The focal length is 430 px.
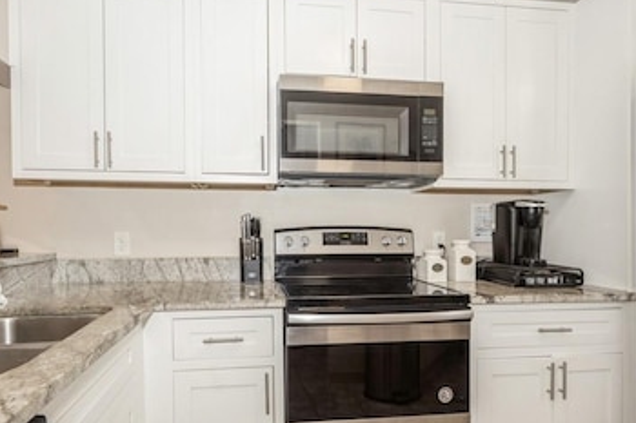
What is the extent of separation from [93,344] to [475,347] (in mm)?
1518

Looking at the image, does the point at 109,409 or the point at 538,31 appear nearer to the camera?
the point at 109,409

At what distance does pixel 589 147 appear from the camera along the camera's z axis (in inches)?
89.6

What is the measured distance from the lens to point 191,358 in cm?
163

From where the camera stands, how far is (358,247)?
7.64ft

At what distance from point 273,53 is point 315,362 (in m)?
1.40

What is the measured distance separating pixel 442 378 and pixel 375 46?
5.07 feet

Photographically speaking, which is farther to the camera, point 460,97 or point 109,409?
point 460,97

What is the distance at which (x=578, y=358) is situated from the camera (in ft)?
6.43

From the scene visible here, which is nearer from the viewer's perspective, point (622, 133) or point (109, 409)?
point (109, 409)

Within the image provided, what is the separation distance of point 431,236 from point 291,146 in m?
1.04

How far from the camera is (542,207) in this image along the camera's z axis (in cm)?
235

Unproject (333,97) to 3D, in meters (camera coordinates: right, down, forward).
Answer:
(0.06, -0.50, 2.00)

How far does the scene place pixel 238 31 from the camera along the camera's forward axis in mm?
2066

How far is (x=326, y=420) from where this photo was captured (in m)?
1.66

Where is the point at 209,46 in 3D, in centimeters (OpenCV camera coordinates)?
(-51, -75, 204)

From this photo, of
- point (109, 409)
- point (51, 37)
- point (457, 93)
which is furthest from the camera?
point (457, 93)

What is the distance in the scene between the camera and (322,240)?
2.30 metres

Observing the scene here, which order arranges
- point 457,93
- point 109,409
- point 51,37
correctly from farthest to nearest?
point 457,93 > point 51,37 > point 109,409

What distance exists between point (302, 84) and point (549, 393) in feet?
5.69

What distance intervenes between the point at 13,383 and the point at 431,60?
214 cm

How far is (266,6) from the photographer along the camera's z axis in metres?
2.09

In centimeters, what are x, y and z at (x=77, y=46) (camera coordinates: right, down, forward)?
(-108, -72, 192)
